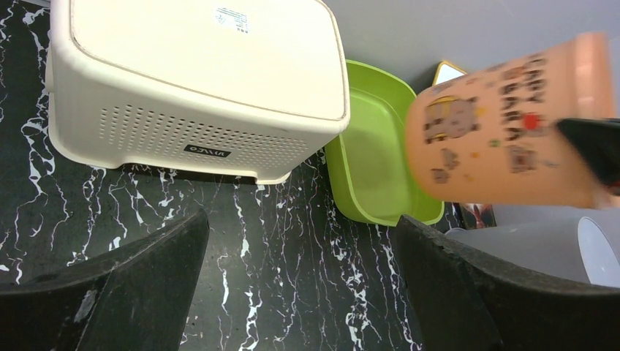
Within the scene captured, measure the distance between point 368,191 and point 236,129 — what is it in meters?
0.40

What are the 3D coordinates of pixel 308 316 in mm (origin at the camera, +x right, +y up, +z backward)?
(8, -227, -519)

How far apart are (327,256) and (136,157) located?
35.2cm

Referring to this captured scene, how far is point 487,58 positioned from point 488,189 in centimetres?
50.4

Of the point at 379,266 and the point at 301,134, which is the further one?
the point at 379,266

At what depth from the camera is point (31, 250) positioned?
1.165 feet

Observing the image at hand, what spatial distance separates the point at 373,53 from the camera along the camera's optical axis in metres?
0.70

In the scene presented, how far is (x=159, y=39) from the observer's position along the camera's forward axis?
311 millimetres

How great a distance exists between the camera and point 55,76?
29.5cm

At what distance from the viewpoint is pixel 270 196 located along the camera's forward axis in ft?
1.81

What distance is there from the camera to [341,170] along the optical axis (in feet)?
1.87

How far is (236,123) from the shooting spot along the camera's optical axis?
1.157 ft

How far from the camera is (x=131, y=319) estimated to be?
0.277 feet

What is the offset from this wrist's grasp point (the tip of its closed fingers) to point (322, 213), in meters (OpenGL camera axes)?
(0.037, -0.048, -0.452)

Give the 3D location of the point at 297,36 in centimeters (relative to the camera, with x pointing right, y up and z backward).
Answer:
(-0.9, 19.1, -42.5)

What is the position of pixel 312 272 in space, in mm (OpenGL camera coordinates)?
(14, -163, -549)

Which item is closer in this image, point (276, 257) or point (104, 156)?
point (104, 156)

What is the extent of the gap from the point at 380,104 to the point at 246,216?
18.33 inches

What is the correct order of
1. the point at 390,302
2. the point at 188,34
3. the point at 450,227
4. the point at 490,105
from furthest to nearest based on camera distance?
1. the point at 450,227
2. the point at 390,302
3. the point at 490,105
4. the point at 188,34

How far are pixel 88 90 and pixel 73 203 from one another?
17.7 cm

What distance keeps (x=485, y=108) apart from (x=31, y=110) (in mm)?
582

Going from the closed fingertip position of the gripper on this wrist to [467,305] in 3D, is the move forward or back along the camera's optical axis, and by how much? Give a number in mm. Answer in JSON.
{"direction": "back", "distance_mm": 68}

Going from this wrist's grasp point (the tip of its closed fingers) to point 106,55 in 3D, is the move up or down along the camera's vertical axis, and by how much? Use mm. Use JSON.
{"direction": "up", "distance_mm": 127}

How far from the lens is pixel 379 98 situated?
78.0 centimetres

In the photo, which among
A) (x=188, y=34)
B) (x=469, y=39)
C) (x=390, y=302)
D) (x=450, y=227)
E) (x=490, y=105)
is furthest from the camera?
(x=450, y=227)

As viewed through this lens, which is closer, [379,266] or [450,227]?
[379,266]

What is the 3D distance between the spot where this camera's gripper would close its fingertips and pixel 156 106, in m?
0.24
